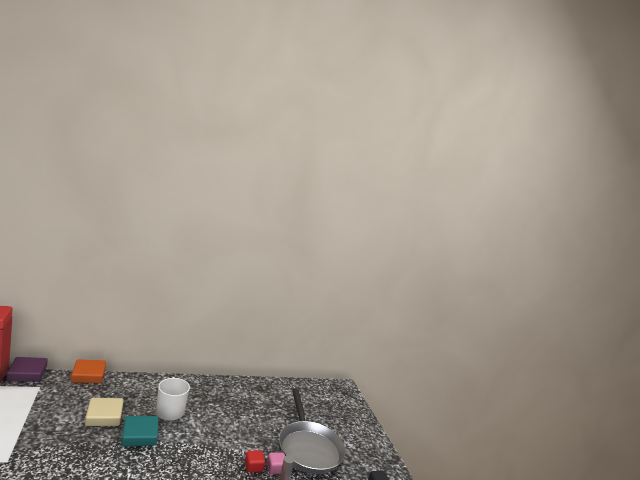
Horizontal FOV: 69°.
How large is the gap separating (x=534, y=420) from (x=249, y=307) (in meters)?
1.600

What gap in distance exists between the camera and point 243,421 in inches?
56.61

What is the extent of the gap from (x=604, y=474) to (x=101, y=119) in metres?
3.065

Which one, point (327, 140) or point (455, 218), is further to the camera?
point (455, 218)

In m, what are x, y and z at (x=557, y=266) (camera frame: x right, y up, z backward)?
(1.036, -0.116, -2.026)

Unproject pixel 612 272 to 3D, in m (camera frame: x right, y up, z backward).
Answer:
(1.346, -0.150, -2.136)

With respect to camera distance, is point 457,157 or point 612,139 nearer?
point 457,157

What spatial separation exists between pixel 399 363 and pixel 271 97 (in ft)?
3.869

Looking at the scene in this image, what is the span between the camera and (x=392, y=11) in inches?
58.39

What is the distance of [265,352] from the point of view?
1.734 m

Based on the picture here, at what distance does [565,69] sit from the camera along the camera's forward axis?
1.733 m

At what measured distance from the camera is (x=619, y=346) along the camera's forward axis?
2.311m

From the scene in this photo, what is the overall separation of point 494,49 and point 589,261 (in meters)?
1.064

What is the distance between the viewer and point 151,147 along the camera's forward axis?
1400mm

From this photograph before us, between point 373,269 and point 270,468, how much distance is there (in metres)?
0.791

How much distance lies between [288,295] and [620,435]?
214.3 centimetres

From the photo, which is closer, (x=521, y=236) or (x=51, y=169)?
(x=51, y=169)

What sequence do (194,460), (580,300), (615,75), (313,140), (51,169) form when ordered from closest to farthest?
(194,460) → (51,169) → (313,140) → (615,75) → (580,300)

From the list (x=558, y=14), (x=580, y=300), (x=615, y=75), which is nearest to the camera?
(x=558, y=14)

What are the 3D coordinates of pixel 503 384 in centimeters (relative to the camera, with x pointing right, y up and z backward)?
(85.2, -67.1, -215.5)

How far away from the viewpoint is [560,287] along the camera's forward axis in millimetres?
2070

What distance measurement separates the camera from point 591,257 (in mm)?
2069

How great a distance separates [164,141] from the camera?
1.405 metres
